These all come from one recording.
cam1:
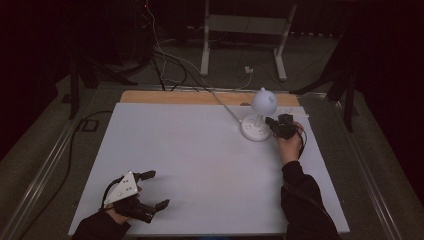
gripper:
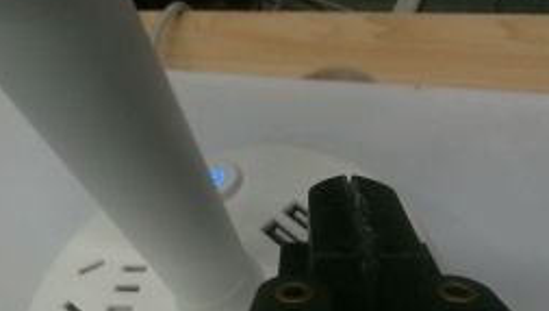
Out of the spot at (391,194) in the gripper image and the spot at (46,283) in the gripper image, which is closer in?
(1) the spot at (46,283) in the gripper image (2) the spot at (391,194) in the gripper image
2
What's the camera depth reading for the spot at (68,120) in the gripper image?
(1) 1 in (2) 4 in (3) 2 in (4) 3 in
4
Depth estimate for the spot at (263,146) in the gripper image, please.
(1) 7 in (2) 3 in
1
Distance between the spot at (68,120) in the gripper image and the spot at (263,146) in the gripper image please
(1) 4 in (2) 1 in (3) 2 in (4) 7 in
1
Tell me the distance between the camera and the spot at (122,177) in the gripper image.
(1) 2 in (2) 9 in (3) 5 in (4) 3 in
4
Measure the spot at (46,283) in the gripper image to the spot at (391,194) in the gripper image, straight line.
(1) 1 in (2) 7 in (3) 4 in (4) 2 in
3
